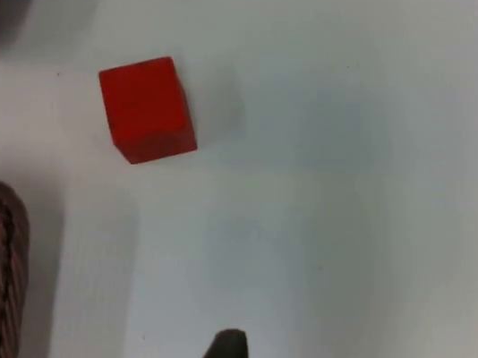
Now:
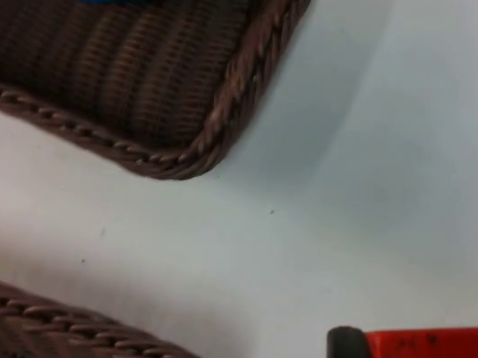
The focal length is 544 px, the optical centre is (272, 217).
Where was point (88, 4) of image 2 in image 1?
out of view
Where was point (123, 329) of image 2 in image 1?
out of view
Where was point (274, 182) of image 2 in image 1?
[48, 51]
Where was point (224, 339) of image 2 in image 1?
[34, 187]
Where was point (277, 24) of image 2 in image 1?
out of view
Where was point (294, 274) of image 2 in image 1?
[82, 121]
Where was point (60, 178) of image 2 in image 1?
out of view
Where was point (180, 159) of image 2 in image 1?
out of view
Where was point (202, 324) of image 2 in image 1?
[13, 180]
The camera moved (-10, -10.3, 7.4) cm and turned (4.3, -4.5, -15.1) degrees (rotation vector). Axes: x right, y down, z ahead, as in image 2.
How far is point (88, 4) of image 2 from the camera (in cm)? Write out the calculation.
Same point in image 1: out of view, so can't triangulate
Depth ≈ 36.7 cm
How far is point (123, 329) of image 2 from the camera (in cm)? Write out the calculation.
Same point in image 1: out of view, so can't triangulate
Depth ≈ 26.5 cm
